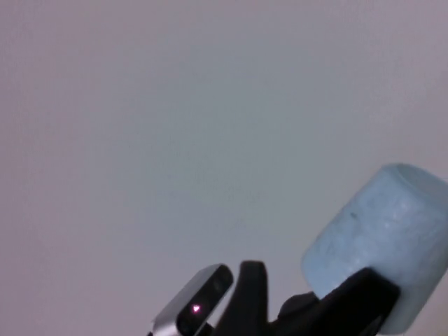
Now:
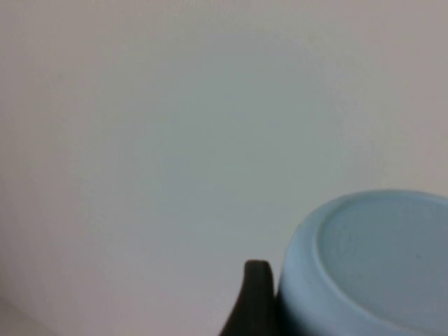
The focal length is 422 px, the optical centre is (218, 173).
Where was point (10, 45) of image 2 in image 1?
out of view
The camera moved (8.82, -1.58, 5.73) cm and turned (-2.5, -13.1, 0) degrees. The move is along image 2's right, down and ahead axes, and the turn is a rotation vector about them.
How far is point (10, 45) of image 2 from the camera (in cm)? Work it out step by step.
In image 1: out of view, so can't triangulate
Depth by eye: about 47.8 cm
